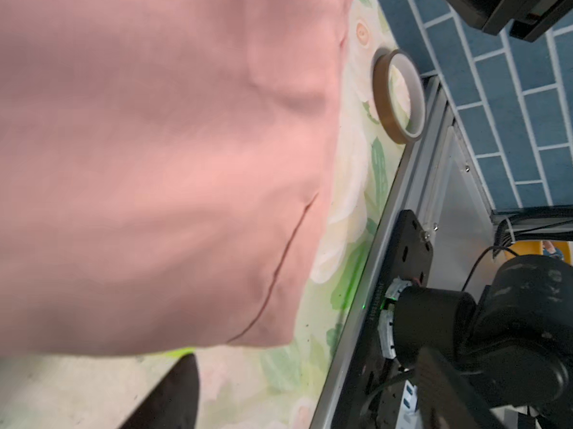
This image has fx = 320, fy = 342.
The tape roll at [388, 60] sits 29.1cm from the gripper's fingertips.
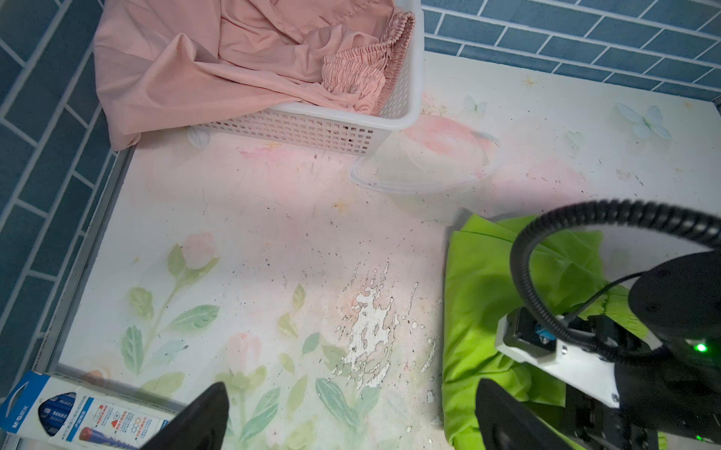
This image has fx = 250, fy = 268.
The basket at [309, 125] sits 29.9cm from the gripper's fingertips.
